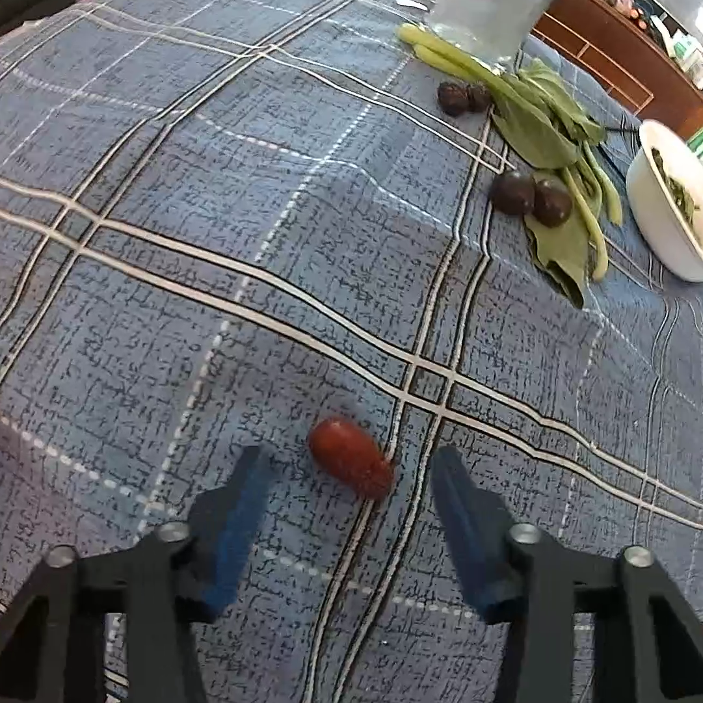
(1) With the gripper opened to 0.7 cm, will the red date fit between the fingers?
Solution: nope
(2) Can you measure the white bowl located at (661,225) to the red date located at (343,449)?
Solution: about 26.5 cm
